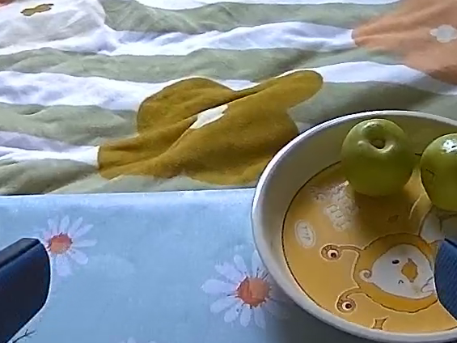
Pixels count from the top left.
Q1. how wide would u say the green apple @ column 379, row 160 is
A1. Approx. 1.9in

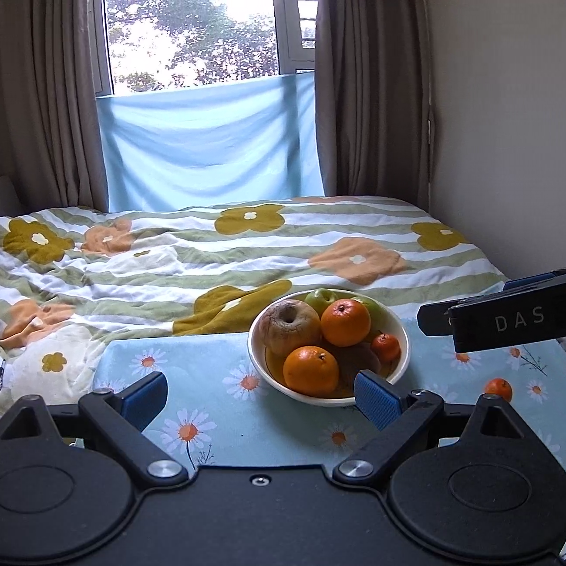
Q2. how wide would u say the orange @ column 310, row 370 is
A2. Approx. 2.3in

